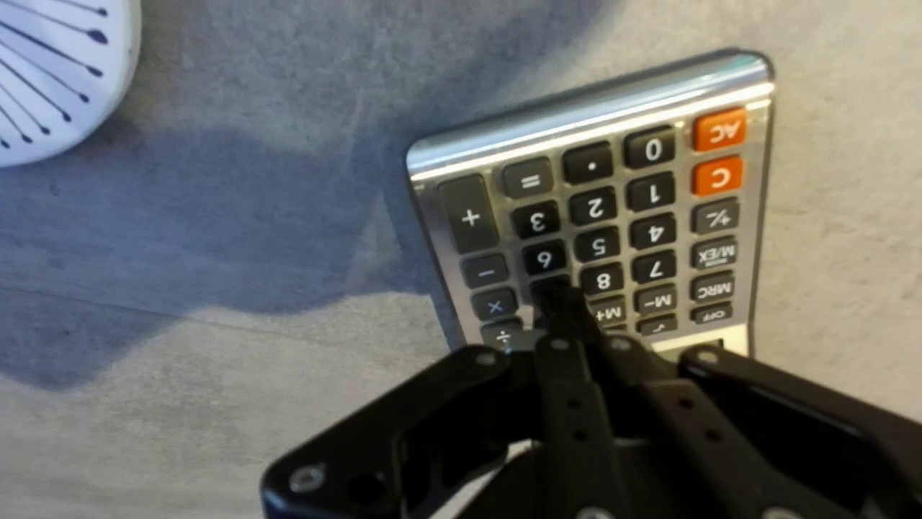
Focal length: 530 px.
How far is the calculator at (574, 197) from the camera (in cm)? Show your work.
Physical span ≈ 10.4 cm
Edge pixels: (413, 192), (764, 203)
Span in the image = sqrt((764 - 413)^2 + (203 - 192)^2) = 351 px
Distance from the camera = focal length * physical span / span in the image = 530 * 10.4 / 351 = 15.7 cm
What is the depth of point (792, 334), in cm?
21.6
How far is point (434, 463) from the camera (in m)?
0.105
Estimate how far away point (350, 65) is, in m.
0.137
